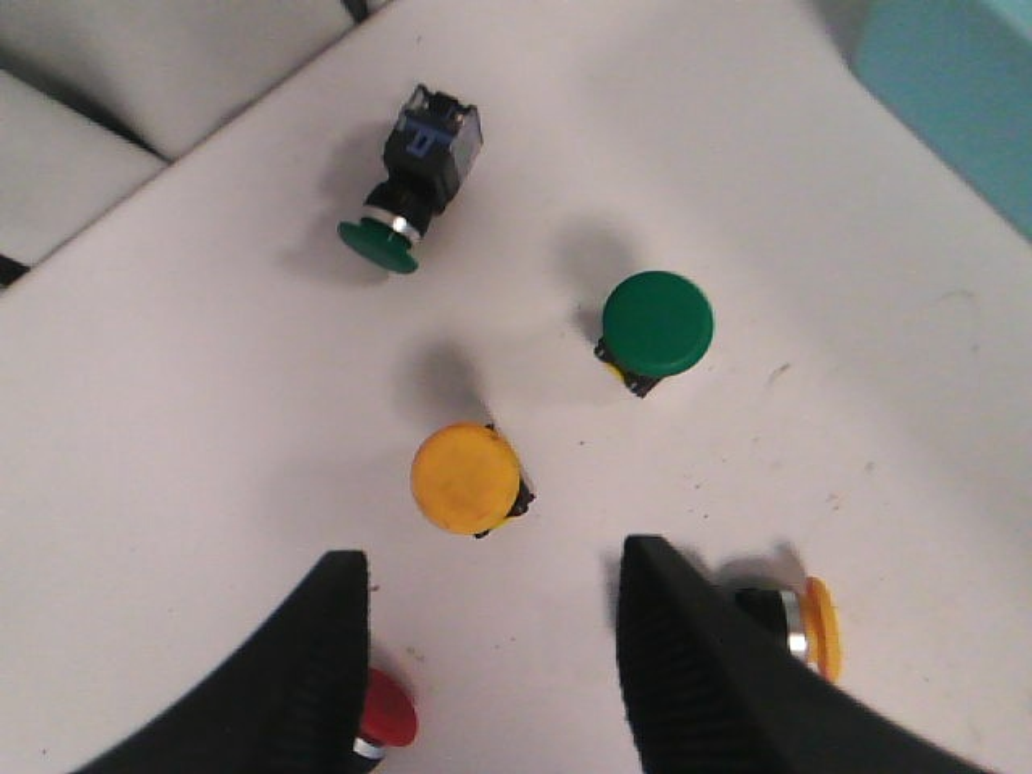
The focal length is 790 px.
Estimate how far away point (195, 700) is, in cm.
7.1
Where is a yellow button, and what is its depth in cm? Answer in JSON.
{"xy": [463, 466], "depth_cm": 27.2}
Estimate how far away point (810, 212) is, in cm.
34.7
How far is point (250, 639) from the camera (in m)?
0.08
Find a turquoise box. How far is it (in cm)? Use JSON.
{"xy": [947, 63], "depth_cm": 29.2}
